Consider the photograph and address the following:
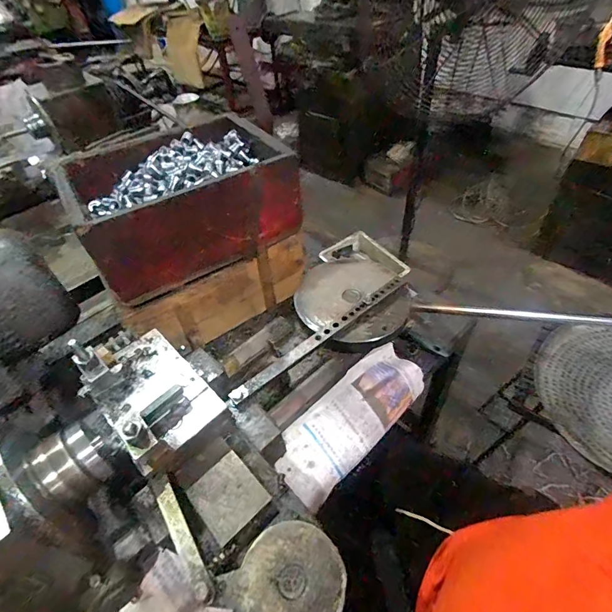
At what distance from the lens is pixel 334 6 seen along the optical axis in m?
2.11

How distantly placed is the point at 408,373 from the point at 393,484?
193mm

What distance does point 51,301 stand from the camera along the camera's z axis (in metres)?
0.60

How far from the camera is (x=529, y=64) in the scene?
1612 mm

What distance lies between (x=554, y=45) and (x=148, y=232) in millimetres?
1788

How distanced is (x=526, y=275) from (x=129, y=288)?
6.120 ft

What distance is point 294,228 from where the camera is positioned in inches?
28.46

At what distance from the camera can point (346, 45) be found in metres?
2.10

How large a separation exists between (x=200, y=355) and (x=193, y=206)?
230 mm

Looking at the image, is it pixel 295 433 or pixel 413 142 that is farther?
pixel 413 142

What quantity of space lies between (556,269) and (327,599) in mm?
2029

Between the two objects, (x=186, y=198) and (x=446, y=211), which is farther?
(x=446, y=211)

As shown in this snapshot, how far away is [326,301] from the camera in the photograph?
63.5 centimetres

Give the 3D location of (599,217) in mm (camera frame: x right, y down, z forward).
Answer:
(1372, -414, 1781)

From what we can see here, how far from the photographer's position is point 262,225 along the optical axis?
2.183ft

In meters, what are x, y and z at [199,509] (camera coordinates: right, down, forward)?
(-0.116, 0.223, 0.416)

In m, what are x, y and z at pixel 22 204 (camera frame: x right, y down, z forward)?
(-0.771, -0.274, 1.033)

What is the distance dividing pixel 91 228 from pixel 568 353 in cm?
88.1

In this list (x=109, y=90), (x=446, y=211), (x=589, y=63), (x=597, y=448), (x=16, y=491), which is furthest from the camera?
(x=446, y=211)

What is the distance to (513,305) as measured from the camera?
5.999ft

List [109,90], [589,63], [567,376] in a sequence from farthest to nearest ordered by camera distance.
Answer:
[589,63] > [109,90] > [567,376]

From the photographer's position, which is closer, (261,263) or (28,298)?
(28,298)

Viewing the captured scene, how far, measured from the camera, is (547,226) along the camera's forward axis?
1905 mm
